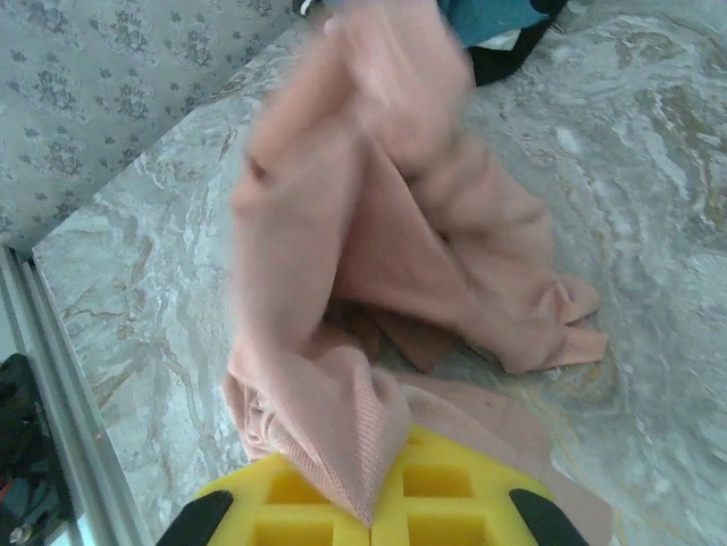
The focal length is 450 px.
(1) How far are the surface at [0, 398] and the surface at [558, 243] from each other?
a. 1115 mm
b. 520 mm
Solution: b.
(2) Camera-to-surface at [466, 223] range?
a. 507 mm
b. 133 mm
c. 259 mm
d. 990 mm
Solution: c.
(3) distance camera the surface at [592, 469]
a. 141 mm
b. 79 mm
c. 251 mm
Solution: c.
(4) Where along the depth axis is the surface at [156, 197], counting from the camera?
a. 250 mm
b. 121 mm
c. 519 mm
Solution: c.
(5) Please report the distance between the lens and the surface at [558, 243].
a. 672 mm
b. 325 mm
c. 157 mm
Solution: b.
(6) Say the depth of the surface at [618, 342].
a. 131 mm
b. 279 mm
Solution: b.
